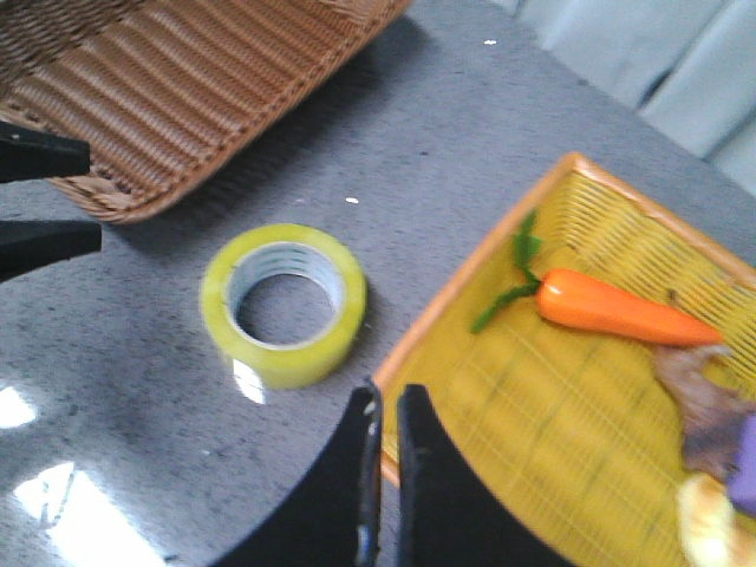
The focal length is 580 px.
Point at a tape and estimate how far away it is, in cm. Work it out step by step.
Position in the image: (264, 253)
Opposite edges: (216, 255), (349, 346)
Span in the image = sqrt((349 - 216)^2 + (346 - 255)^2) = 161 px
Real span ≈ 11.1 cm
Distance from the camera = focal length * real span / span in the image = 580 * 11.1 / 161 = 40.0 cm
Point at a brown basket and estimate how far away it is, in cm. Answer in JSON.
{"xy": [169, 85], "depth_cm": 49.9}
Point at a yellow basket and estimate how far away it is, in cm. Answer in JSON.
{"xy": [560, 414], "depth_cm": 42.2}
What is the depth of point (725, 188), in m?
0.548
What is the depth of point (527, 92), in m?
0.570
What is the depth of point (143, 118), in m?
0.479
